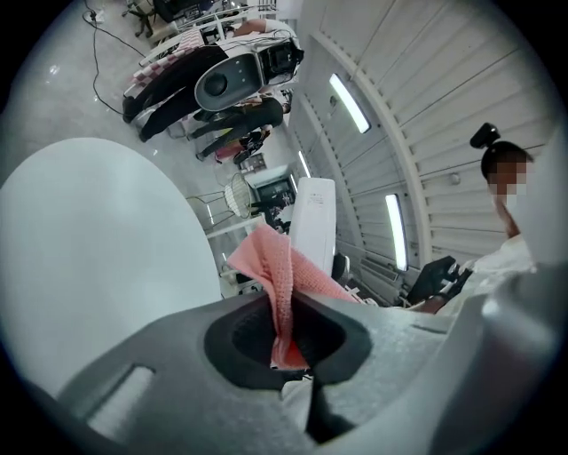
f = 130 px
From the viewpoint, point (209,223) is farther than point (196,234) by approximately 1.44m.
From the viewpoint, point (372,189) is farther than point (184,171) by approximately 1.00m.
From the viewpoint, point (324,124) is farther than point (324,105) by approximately 0.45m.
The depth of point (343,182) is 3.41m.
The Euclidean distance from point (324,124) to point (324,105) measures 0.54m.
